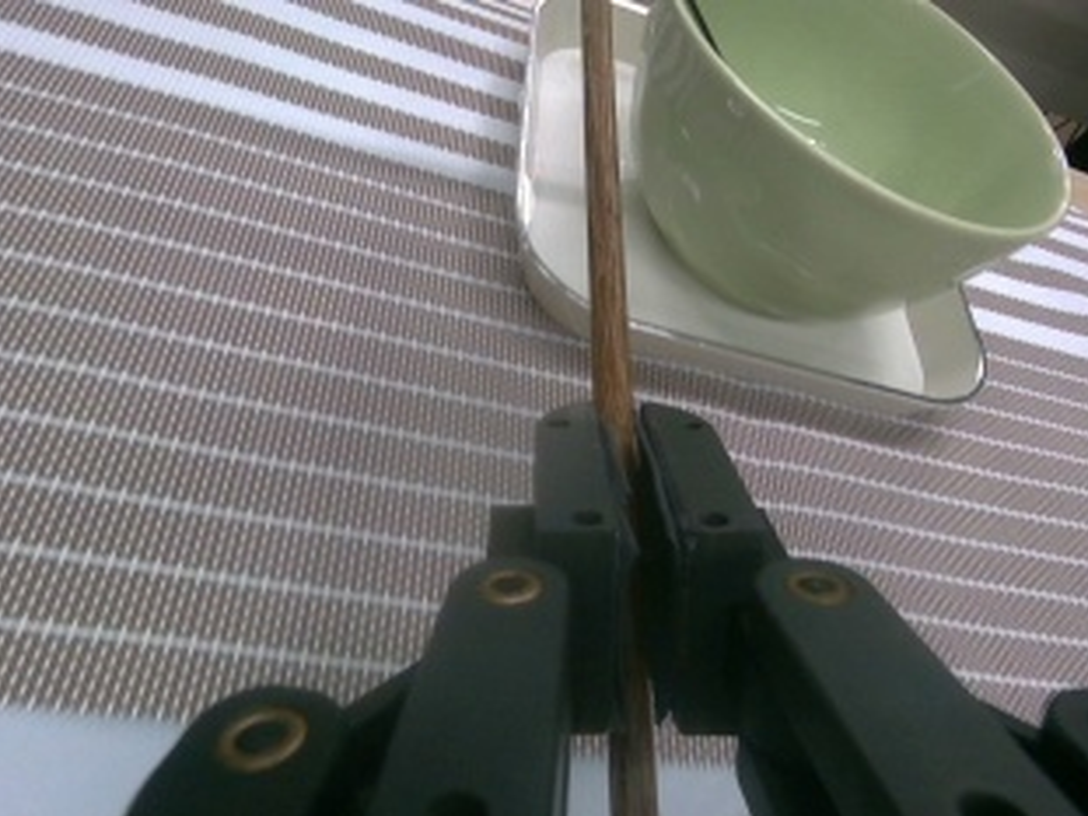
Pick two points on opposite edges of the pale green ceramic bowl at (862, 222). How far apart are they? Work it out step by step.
Actual span ≈ 11.7 cm
Edges: (638, 159), (1061, 159)
Span in pixels = 1061 − 638 = 423 px
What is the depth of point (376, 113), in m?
0.223
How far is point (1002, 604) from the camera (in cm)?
20.6
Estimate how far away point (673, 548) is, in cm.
7.8
